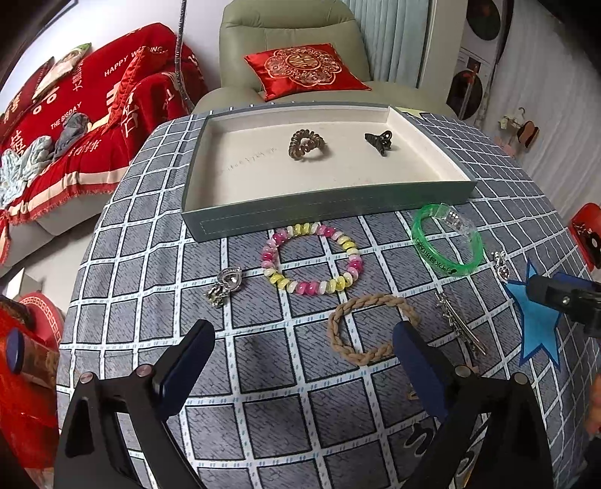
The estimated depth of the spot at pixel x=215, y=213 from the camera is 16cm.
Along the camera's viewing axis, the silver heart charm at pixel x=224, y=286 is 15cm out.
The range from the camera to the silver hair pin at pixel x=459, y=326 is 14cm.
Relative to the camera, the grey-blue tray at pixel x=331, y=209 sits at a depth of 18cm.
